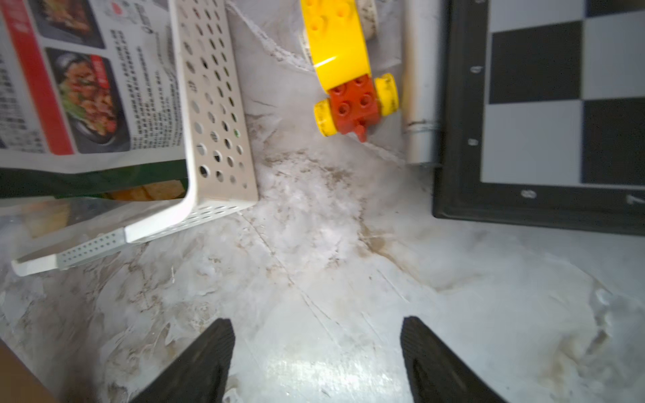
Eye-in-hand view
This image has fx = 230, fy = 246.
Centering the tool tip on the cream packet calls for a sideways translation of 118 millimetres to the left.
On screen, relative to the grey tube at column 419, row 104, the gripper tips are lower.
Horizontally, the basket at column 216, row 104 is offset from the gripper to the left.
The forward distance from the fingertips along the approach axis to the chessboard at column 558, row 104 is 62 millimetres.
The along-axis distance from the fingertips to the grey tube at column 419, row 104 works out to 96 millimetres.
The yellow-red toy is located 136 millimetres from the end effector's fingertips.
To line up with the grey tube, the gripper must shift right.
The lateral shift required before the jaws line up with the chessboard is 122 millimetres to the right.
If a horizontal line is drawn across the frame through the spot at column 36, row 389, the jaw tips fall above it.
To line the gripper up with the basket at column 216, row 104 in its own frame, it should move 83 millimetres to the left and 71 millimetres up.
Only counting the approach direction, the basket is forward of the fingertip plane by 131 millimetres.
